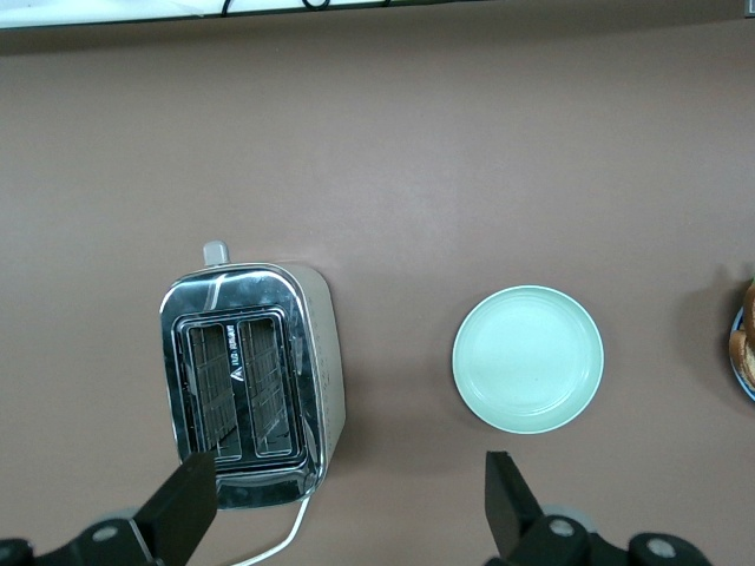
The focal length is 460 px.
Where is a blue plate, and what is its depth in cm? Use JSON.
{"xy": [527, 347], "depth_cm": 61.7}
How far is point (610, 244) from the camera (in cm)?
61.2
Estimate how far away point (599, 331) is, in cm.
61.8
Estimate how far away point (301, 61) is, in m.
0.618
